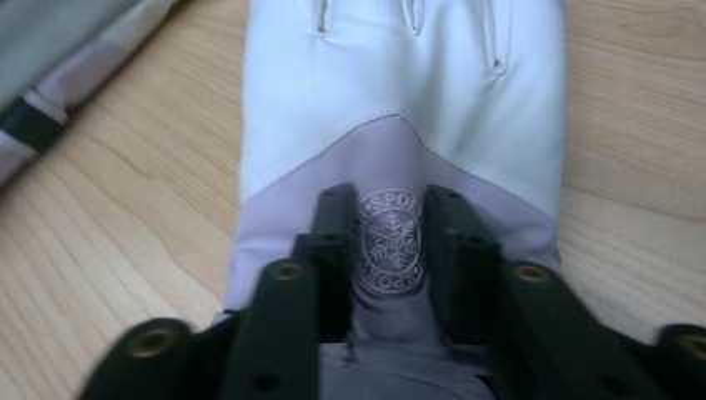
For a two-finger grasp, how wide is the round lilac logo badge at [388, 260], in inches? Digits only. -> 0.6
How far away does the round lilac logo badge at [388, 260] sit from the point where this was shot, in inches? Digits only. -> 3.4
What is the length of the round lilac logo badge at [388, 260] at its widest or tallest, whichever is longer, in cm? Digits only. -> 2.6
